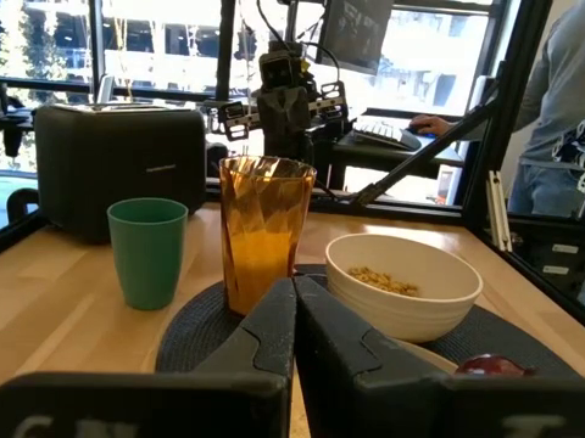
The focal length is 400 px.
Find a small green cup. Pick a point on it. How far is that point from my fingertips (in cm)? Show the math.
Where the fingertips would meet: at (290, 292), depth ~ 11.0 cm
Small green cup: at (156, 278), depth ~ 39.3 cm
Forward = object depth - fingertip depth = 39.3 - 11.0 = 28.3 cm
Right of the fingertips ~ -10.7 cm
Down from the fingertips ~ 3.6 cm
Straight-line distance = sqrt(forward**2 + right**2 + down**2) = sqrt(28.3**2 + (-10.7)**2 + 3.6**2) = 30.5 cm
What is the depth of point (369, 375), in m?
0.057
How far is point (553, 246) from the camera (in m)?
0.741
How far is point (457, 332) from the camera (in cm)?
41.2
